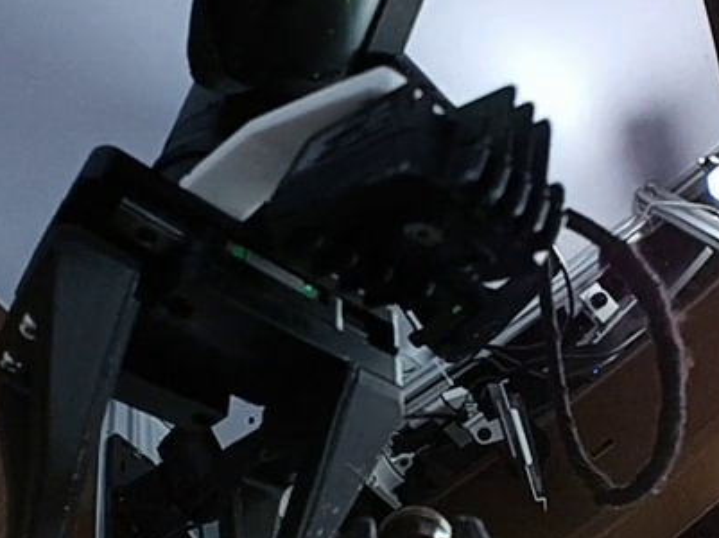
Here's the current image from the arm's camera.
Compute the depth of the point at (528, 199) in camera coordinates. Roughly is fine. Somewhere near 9 cm.
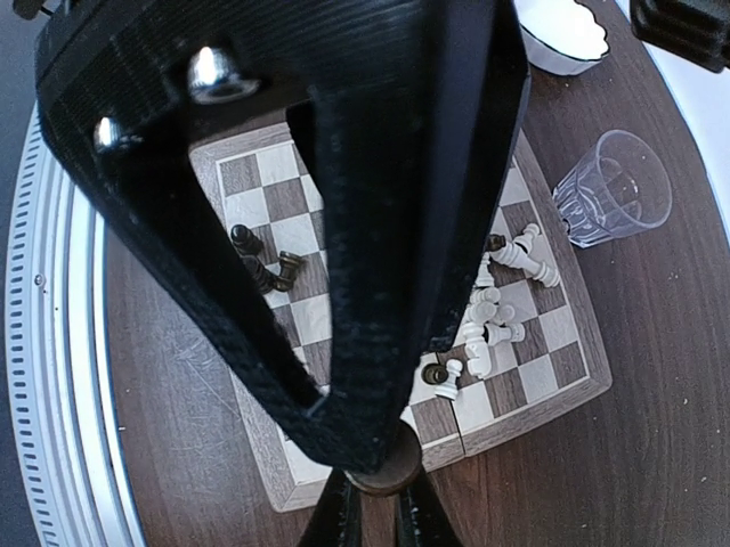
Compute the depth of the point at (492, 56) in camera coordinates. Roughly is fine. Somewhere near 8 cm.
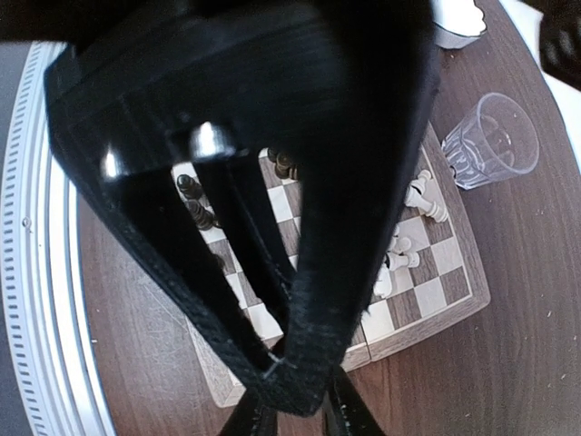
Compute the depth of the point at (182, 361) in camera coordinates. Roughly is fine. Somewhere near 25 cm.
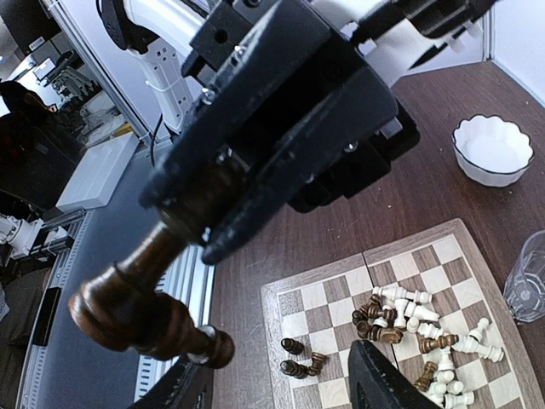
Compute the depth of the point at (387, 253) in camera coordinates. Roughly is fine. Somewhere near 34 cm.
